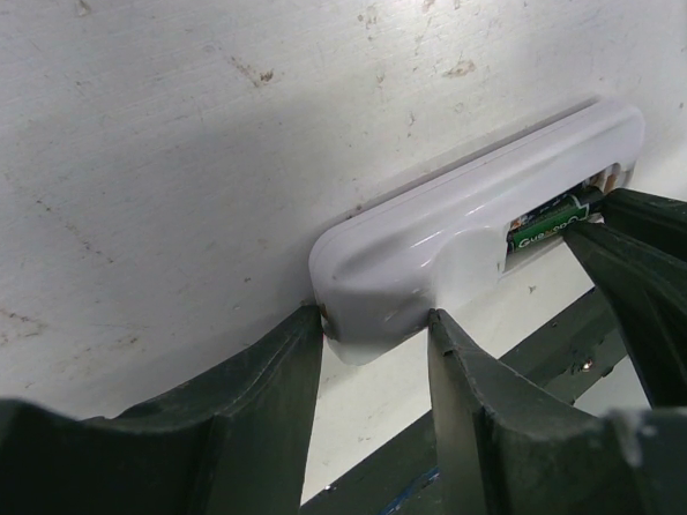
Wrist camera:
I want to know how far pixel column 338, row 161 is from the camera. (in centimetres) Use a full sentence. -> The image puts pixel column 338, row 161 at a depth of 12.8 centimetres.
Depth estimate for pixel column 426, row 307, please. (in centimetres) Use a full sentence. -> From the viewpoint of this photo, pixel column 426, row 307 is 14.7 centimetres away.
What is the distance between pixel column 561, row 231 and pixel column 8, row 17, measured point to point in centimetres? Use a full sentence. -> A straight line from pixel column 561, row 231 to pixel column 8, row 17 would be 15.5 centimetres long.
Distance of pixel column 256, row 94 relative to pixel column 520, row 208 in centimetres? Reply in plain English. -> Straight-line distance, pixel column 520, row 208 to pixel column 256, row 94: 8.5 centimetres.
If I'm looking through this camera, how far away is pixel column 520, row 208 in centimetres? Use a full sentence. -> Along the camera's viewing axis, pixel column 520, row 208 is 14.8 centimetres out.
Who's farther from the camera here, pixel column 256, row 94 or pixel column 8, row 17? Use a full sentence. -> For pixel column 256, row 94 versus pixel column 8, row 17, the deeper object is pixel column 256, row 94.
